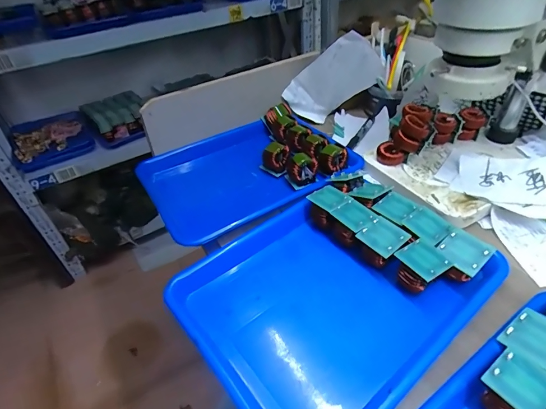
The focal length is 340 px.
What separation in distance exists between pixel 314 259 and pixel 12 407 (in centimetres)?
134.2

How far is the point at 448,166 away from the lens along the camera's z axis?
1.751 ft

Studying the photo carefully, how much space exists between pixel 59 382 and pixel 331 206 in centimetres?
135.1

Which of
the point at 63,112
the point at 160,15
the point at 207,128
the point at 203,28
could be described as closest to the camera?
the point at 207,128

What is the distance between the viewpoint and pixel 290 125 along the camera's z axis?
0.63 meters

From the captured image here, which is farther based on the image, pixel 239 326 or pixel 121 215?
pixel 121 215

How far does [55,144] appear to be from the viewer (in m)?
1.19

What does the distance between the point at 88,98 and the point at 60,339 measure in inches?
36.78

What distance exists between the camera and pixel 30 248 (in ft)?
4.56

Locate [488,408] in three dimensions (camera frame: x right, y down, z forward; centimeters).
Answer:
(18.2, 17.2, 28.3)

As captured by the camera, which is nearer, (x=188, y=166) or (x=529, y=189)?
(x=529, y=189)

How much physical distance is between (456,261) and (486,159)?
0.24m

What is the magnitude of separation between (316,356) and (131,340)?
1089 mm

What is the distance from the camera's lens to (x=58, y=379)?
4.094ft

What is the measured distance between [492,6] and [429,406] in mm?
403

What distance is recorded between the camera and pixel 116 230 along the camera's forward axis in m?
1.41

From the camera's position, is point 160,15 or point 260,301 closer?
point 260,301

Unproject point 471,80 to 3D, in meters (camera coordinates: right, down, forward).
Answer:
(0.238, -0.148, 0.403)

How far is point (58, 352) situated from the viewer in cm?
126.9

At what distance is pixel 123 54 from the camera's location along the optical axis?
107.1cm

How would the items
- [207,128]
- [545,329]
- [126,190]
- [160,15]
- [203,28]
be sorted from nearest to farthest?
1. [545,329]
2. [207,128]
3. [160,15]
4. [203,28]
5. [126,190]

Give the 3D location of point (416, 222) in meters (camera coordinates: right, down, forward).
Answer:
(0.176, 0.022, 0.413)

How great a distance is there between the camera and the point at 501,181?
19.25 inches
